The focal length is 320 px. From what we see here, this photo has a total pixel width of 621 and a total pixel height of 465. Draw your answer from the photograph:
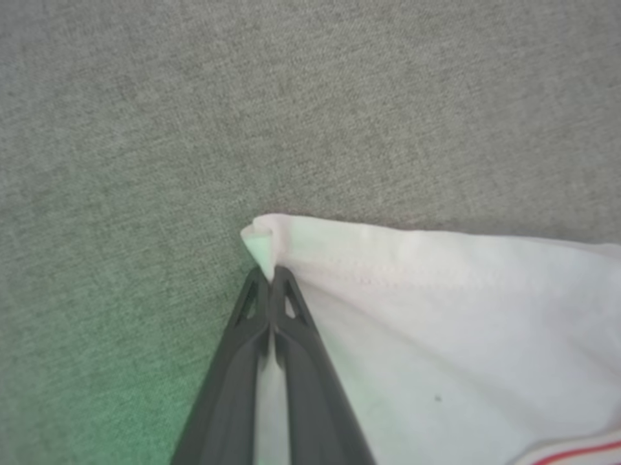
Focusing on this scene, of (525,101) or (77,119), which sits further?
(525,101)

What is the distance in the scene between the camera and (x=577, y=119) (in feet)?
0.356

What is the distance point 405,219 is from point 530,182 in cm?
4.2

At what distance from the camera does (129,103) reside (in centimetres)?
8.5

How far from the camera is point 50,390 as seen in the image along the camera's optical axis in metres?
0.083

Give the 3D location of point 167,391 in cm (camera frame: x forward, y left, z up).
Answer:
(8.9, 4.1, -4.6)

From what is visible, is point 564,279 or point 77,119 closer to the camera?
point 77,119

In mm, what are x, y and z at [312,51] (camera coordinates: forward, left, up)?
(94, -1, 54)

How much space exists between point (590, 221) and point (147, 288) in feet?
0.462

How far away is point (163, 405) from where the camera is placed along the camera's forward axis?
8.9 centimetres

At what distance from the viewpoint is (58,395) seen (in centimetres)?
8.4

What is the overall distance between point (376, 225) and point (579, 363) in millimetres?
81

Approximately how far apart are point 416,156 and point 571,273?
0.199 feet

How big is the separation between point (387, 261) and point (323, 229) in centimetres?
2.1

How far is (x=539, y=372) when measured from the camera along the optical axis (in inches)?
4.24

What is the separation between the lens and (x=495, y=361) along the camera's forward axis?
0.106m

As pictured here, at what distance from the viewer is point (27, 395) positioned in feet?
0.269

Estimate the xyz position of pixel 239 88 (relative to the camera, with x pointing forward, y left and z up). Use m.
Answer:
(0.091, 0.021, 0.042)

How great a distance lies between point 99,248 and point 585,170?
15.3 centimetres

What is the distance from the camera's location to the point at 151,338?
0.088 m
